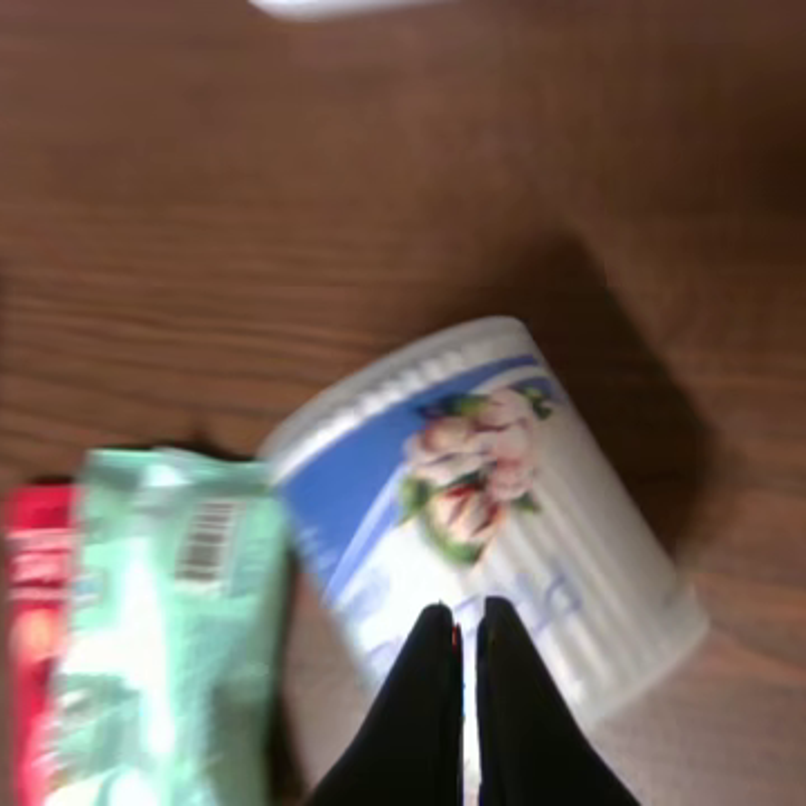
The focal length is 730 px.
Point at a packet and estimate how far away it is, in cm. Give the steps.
Location: (164, 675)
Edge pixels: (70, 624), (275, 641)
Size in the image = √((275 − 70)² + (641 − 624)²) = 206 px
Physical size ≈ 6.4 cm
Distance = focal length × physical size ÷ size in the image = 730 × 6.4 ÷ 206 = 22.7 cm
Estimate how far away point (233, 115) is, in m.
0.246
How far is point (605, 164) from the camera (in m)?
0.213
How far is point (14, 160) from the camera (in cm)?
26.9
